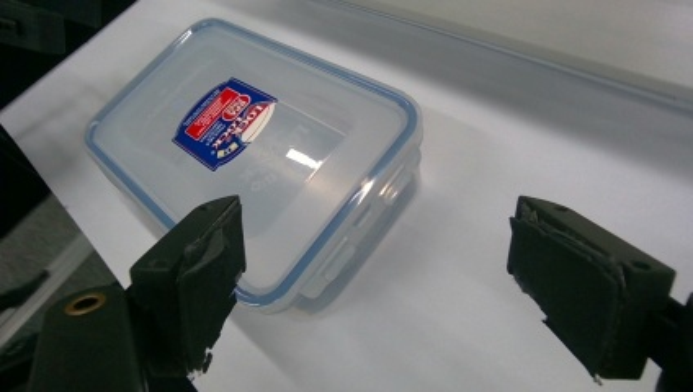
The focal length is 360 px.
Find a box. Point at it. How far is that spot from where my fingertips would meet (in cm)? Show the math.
Where the fingertips would meet: at (374, 216), depth ~ 11.2 cm
Box: at (252, 154), depth ~ 17.8 cm
Forward = object depth - fingertip depth = 17.8 - 11.2 = 6.6 cm
Right of the fingertips ~ -5.6 cm
Down from the fingertips ~ -2.7 cm
Straight-line distance = sqrt(forward**2 + right**2 + down**2) = sqrt(6.6**2 + (-5.6)**2 + (-2.7)**2) = 9.1 cm
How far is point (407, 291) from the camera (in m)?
0.20
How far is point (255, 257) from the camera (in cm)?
15.3
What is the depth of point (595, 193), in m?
0.20
